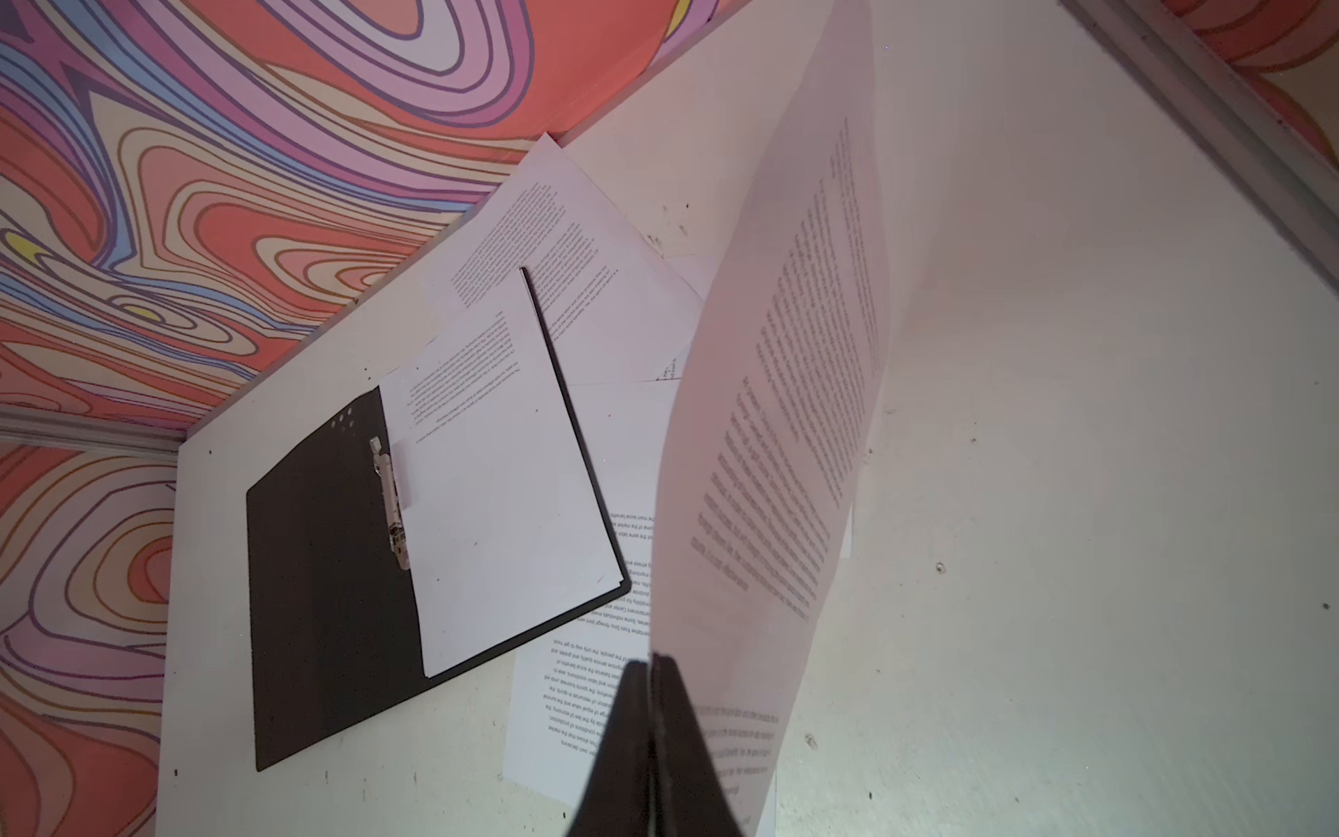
Give the depth of the sheet at pixel [513, 559] relative to the camera.
~40.5 cm
Measure the sheet at pixel [513, 559] for me, longest side.
~29.7 cm
